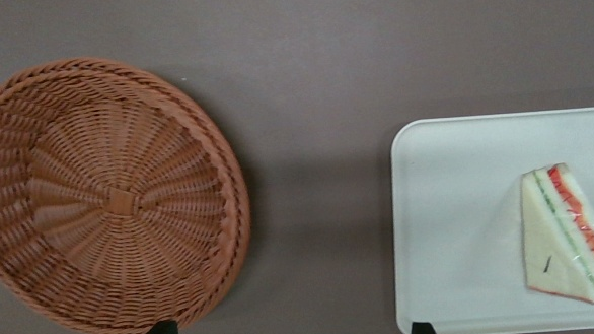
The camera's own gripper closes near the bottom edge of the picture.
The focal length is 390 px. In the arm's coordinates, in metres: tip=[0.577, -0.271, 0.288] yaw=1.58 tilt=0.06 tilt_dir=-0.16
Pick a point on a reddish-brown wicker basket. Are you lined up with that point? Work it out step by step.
Reddish-brown wicker basket: pixel (113, 196)
Spot straight below the gripper: (317, 189)
Error right in the image ≈ -0.225 m
Error up in the image ≈ -0.003 m
Image right, in the arm's axes = (cos(yaw), sin(yaw)) = (cos(1.58), sin(1.58)) = (-0.009, 1.000)
Image up, in the arm's axes = (-sin(yaw), cos(yaw)) = (-1.000, -0.009)
Move = error right × image right + error up × image up = -0.225 × (-0.009, 1.000) + (-0.003) × (-1.000, -0.009) = (0.005, -0.225) m
New position = tip + move = (0.577, -0.271) + (0.005, -0.225) = (0.582, -0.496) m
Distance to move = √(0.005² + (-0.225)²) = 0.225 m
Lined up (within 0.02 m)? 0.225 ≥ 0.02, so no
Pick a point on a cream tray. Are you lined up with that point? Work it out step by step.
Cream tray: pixel (456, 204)
Spot straight below the gripper: (317, 189)
Error right in the image ≈ 0.158 m
Error up in the image ≈ -0.018 m
Image right, in the arm's axes = (cos(yaw), sin(yaw)) = (cos(1.58), sin(1.58)) = (-0.009, 1.000)
Image up, in the arm's axes = (-sin(yaw), cos(yaw)) = (-1.000, -0.009)
Move = error right × image right + error up × image up = 0.158 × (-0.009, 1.000) + (-0.018) × (-1.000, -0.009) = (0.017, 0.158) m
New position = tip + move = (0.577, -0.271) + (0.017, 0.158) = (0.594, -0.113) m
Distance to move = √(0.017² + 0.158²) = 0.159 m
Lined up (within 0.02 m)? 0.159 ≥ 0.02, so no
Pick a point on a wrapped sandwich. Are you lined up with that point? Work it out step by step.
Wrapped sandwich: pixel (570, 231)
Spot straight below the gripper: (317, 189)
Error right in the image ≈ 0.254 m
Error up in the image ≈ -0.033 m
Image right, in the arm's axes = (cos(yaw), sin(yaw)) = (cos(1.58), sin(1.58)) = (-0.009, 1.000)
Image up, in the arm's axes = (-sin(yaw), cos(yaw)) = (-1.000, -0.009)
Move = error right × image right + error up × image up = 0.254 × (-0.009, 1.000) + (-0.033) × (-1.000, -0.009) = (0.031, 0.254) m
New position = tip + move = (0.577, -0.271) + (0.031, 0.254) = (0.608, -0.017) m
Distance to move = √(0.031² + 0.254²) = 0.256 m
Lined up (within 0.02 m)? 0.256 ≥ 0.02, so no
